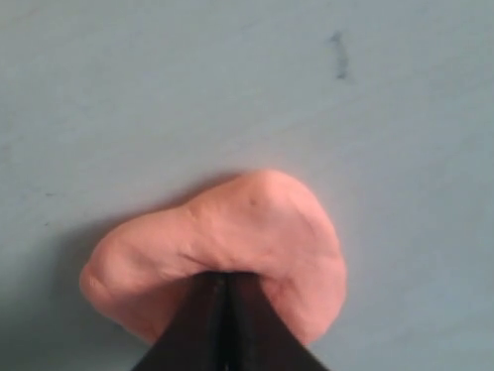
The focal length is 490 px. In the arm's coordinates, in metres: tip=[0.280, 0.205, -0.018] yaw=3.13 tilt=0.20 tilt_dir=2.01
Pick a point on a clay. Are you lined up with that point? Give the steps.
Clay: at (260, 222)
Spot straight below the gripper: (222, 274)
Error right in the picture ≈ 0.007 m
Error up in the picture ≈ 0.024 m
Picture right, in the arm's axes = (cos(yaw), sin(yaw)) = (cos(3.13), sin(3.13)) = (-1.000, 0.012)
Picture up, in the arm's axes = (-sin(yaw), cos(yaw)) = (-0.012, -1.000)
Move = error right * picture right + error up * picture up = 0.007 * (-1.000, 0.012) + 0.024 * (-0.012, -1.000) = (-0.007, -0.024) m
New position = tip + move = (0.280, 0.205) + (-0.007, -0.024) = (0.273, 0.181) m
Length of the move = sqrt((-0.007)^2 + (-0.024)^2) = 0.025 m
Lined up (within 0.02 m)? 0.025 >= 0.02, so no
